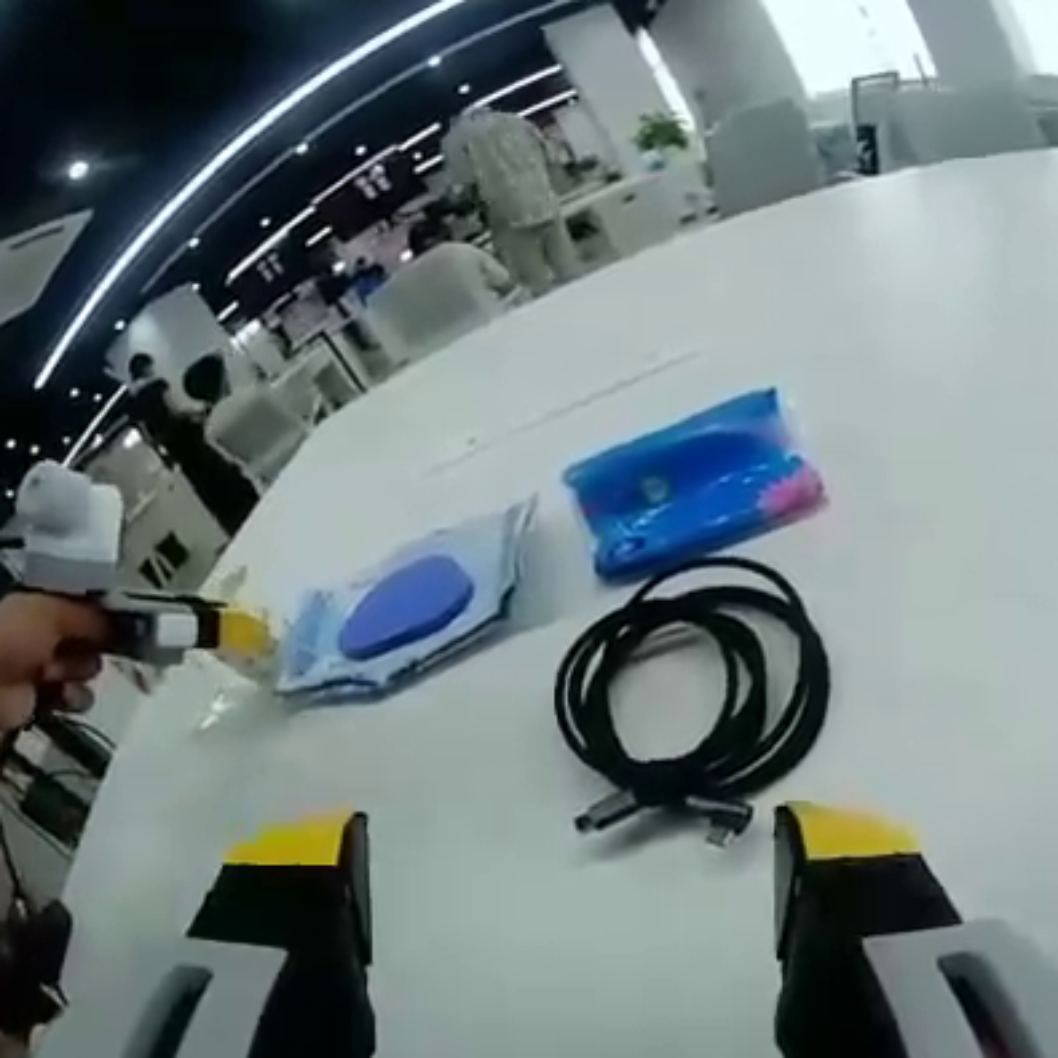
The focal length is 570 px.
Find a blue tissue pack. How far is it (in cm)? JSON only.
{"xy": [708, 480], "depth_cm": 30.0}
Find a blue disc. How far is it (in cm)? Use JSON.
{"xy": [416, 601], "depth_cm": 36.2}
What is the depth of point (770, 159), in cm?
159.3
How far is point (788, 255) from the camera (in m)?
0.588
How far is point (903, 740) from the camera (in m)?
0.168
